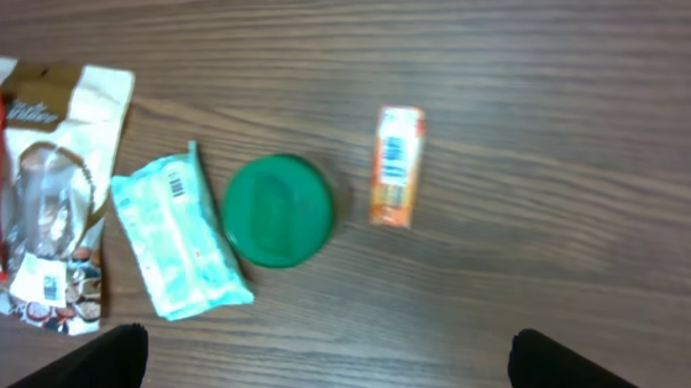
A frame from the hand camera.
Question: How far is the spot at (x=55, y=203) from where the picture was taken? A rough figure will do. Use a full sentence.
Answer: The estimated depth of the spot at (x=55, y=203) from the camera is 13 inches.

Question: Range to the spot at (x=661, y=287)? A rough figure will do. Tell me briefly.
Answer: The depth of the spot at (x=661, y=287) is 11 inches.

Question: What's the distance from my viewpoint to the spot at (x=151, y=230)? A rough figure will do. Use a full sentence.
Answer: The camera's distance to the spot at (x=151, y=230) comes out to 12 inches.

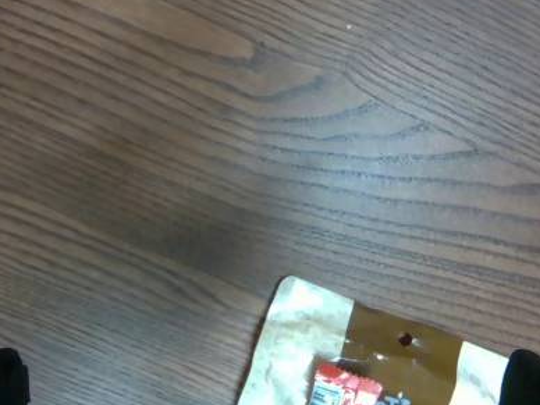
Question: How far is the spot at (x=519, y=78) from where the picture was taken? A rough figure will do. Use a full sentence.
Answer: The estimated depth of the spot at (x=519, y=78) from the camera is 10 inches.

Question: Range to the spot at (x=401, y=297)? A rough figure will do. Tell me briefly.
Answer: The depth of the spot at (x=401, y=297) is 10 inches.

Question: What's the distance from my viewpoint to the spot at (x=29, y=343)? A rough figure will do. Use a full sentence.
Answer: The camera's distance to the spot at (x=29, y=343) comes out to 10 inches.

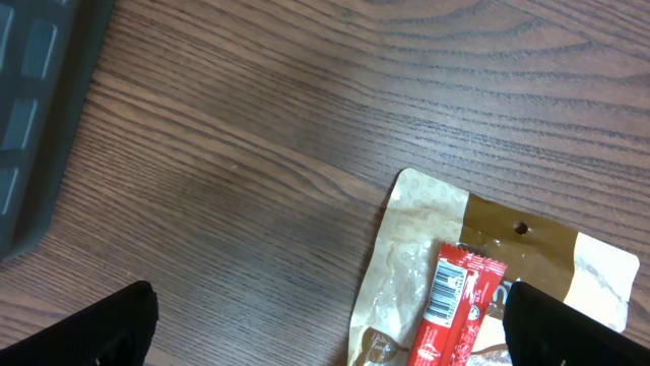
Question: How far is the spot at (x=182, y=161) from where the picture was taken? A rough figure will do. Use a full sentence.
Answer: The estimated depth of the spot at (x=182, y=161) from the camera is 8 inches.

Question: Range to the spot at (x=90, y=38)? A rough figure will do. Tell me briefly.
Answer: The depth of the spot at (x=90, y=38) is 7 inches.

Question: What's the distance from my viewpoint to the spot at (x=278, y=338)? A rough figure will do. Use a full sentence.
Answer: The camera's distance to the spot at (x=278, y=338) comes out to 9 inches.

